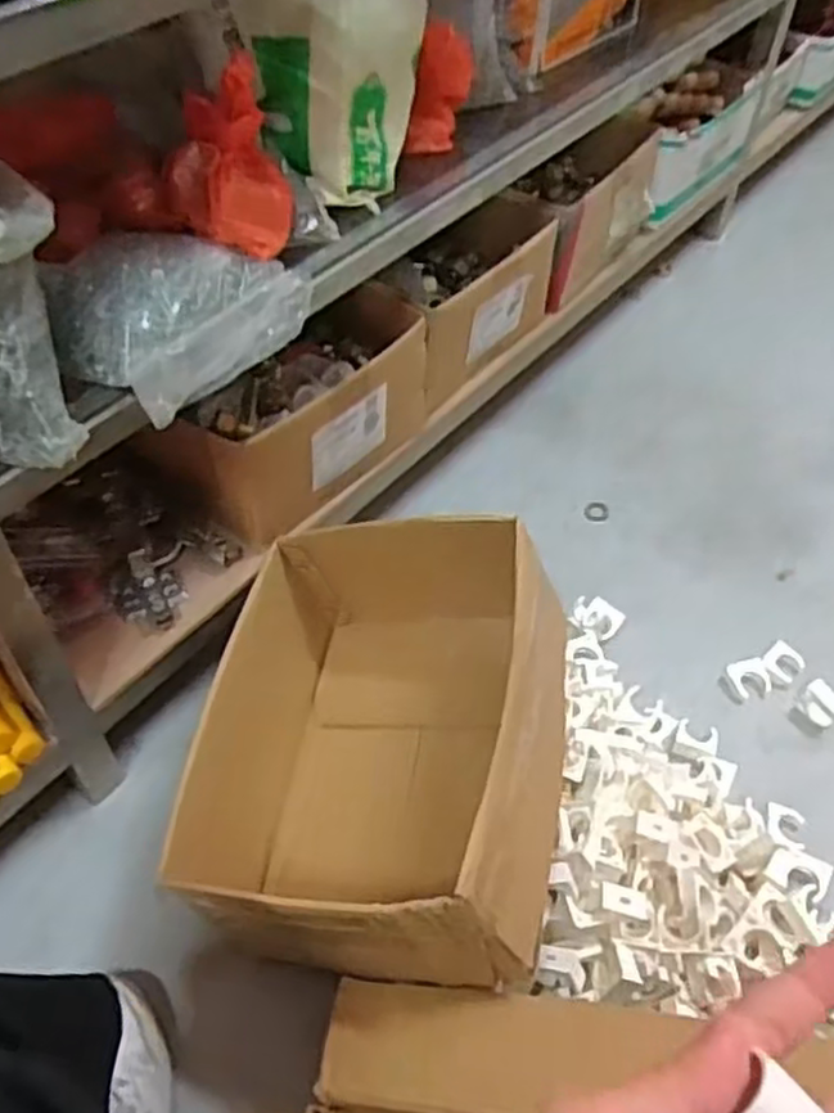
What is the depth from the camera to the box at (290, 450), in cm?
77.1
